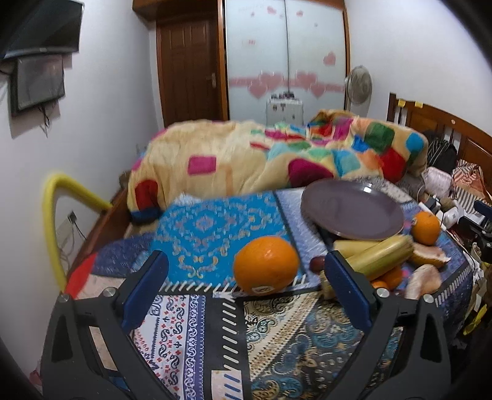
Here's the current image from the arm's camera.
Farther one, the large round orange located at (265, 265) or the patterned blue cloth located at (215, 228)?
the patterned blue cloth
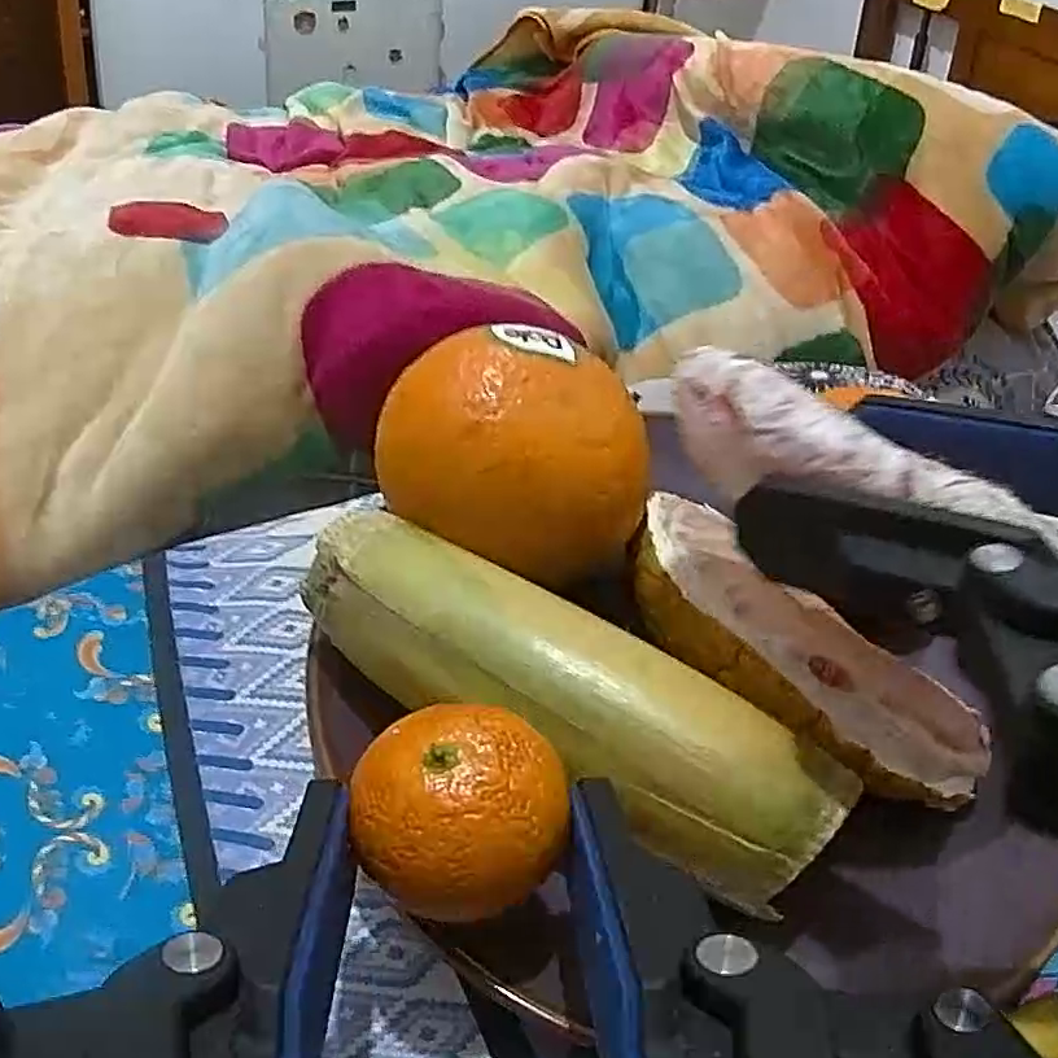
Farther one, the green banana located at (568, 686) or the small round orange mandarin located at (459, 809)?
the green banana
